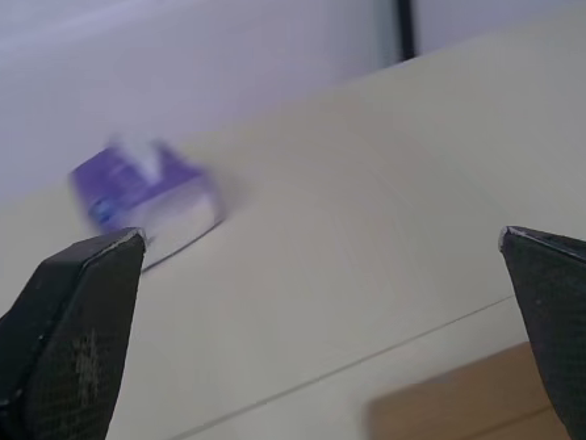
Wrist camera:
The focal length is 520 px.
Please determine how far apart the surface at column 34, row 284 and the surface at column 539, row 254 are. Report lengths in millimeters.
Straight line: 80 millimeters.

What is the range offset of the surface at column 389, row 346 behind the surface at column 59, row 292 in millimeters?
Approximately 281 millimeters.

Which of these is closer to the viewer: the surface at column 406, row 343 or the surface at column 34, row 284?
That's the surface at column 34, row 284.

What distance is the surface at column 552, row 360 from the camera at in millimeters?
87 millimeters.

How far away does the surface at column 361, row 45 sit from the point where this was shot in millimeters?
I'd say 854 millimeters.

